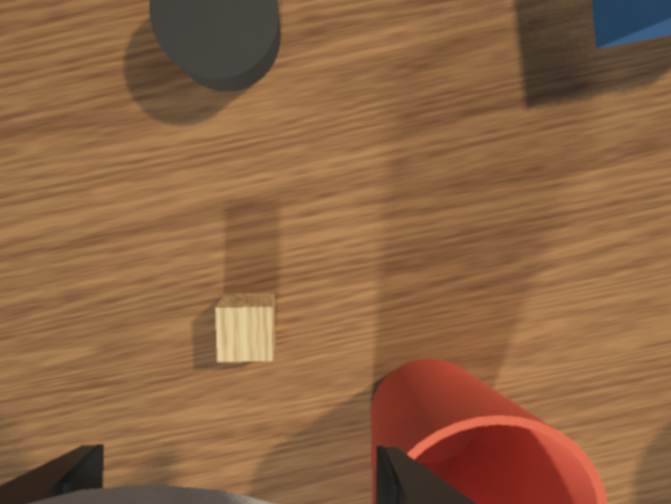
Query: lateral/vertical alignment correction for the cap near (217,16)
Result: Correction is 17 millimeters left and 136 millimeters up.
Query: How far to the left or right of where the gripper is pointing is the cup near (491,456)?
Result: 102 millimeters right, approximately.
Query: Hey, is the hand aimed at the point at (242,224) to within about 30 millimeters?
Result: no
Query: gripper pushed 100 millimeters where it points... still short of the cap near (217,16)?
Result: no
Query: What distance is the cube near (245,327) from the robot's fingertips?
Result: I estimate 98 millimeters.
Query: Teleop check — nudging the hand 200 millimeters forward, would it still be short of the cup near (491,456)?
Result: no
